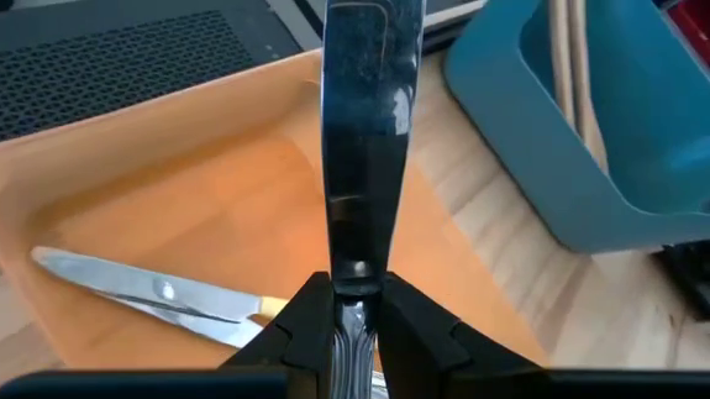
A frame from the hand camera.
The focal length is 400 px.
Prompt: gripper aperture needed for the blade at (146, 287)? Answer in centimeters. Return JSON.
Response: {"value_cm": 1.5}

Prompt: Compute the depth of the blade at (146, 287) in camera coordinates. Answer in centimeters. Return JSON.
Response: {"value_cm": 19.1}

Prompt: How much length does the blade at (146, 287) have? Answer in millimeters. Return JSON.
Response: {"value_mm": 103}

